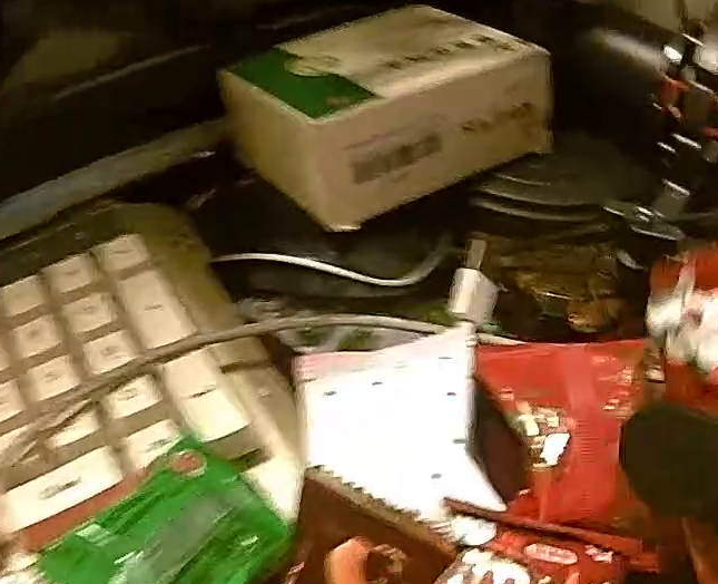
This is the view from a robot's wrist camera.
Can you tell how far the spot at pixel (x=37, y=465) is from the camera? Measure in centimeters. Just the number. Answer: 17.9
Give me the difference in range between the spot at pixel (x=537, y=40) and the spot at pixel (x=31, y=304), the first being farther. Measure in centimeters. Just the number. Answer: 3.7
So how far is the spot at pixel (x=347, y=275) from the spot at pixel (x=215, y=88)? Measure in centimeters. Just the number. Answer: 9.6
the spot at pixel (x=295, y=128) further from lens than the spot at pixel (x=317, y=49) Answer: no
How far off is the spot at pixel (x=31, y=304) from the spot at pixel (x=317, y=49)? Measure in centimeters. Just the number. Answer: 14.4
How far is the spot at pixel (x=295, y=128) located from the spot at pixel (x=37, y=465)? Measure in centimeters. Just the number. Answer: 13.2
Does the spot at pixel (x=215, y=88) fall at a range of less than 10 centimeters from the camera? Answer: no
